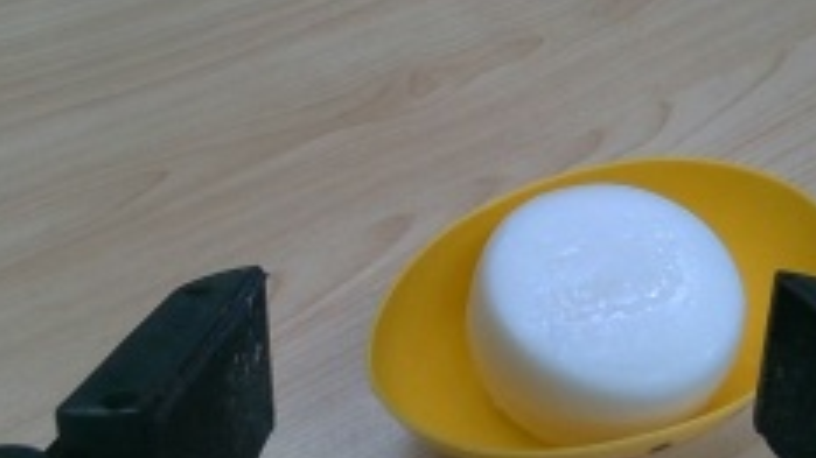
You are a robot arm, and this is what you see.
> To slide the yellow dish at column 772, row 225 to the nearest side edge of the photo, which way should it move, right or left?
Right.
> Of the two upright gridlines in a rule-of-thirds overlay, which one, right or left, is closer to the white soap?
Right.
